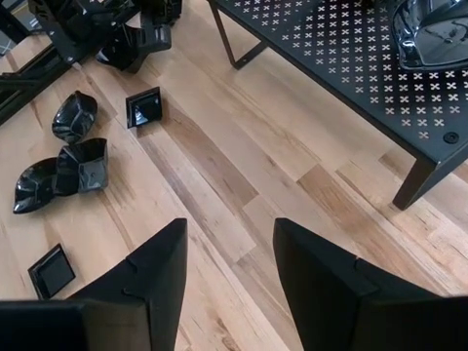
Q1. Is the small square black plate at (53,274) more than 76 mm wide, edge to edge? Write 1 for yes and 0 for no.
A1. 0

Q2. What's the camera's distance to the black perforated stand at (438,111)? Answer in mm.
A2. 249 mm.

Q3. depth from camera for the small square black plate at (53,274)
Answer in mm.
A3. The depth is 452 mm.

